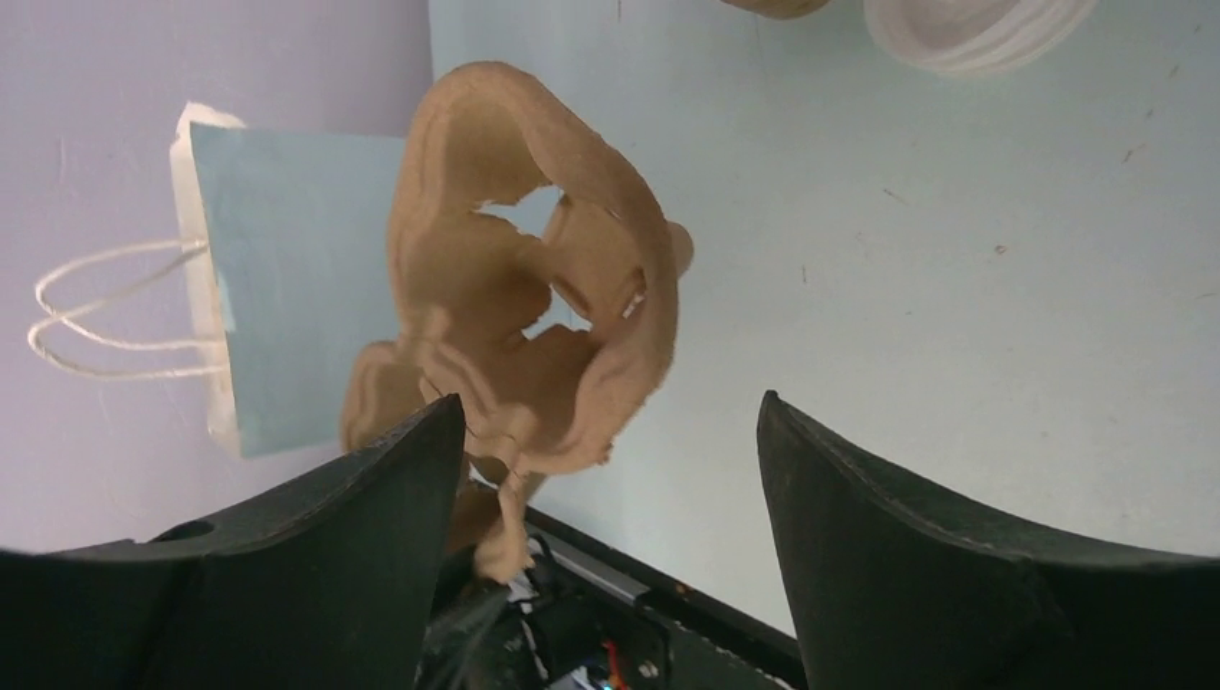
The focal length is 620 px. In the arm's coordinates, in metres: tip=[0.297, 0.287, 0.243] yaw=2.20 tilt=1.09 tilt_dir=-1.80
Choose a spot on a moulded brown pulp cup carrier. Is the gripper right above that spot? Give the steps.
Moulded brown pulp cup carrier: pixel (553, 388)
Where the gripper would land: (990, 334)
Error right in the picture ≈ -0.055 m
Error up in the picture ≈ -0.006 m
Picture right, in the arm's axes = (cos(yaw), sin(yaw)) = (cos(2.20), sin(2.20)) = (-0.589, 0.808)
Picture up, in the arm's axes = (-sin(yaw), cos(yaw)) = (-0.808, -0.589)
Move = error right * picture right + error up * picture up = -0.055 * (-0.589, 0.808) + (-0.006) * (-0.808, -0.589) = (0.037, -0.041) m
Target = tip + move = (0.297, 0.287) + (0.037, -0.041) = (0.334, 0.246) m
Distance to move = sqrt(0.037^2 + (-0.041)^2) = 0.055 m
Lined up (within 0.02 m)? 0.055 >= 0.02, so no
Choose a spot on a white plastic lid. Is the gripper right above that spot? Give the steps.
White plastic lid: pixel (954, 36)
Where the gripper would land: (990, 334)
Error right in the picture ≈ -0.010 m
Error up in the picture ≈ 0.129 m
Picture right, in the arm's axes = (cos(yaw), sin(yaw)) = (cos(2.20), sin(2.20)) = (-0.589, 0.808)
Picture up, in the arm's axes = (-sin(yaw), cos(yaw)) = (-0.808, -0.589)
Move = error right * picture right + error up * picture up = -0.010 * (-0.589, 0.808) + 0.129 * (-0.808, -0.589) = (-0.098, -0.084) m
Target = tip + move = (0.297, 0.287) + (-0.098, -0.084) = (0.199, 0.203) m
Distance to move = sqrt((-0.098)^2 + (-0.084)^2) = 0.129 m
Lined up (within 0.02 m)? 0.129 >= 0.02, so no
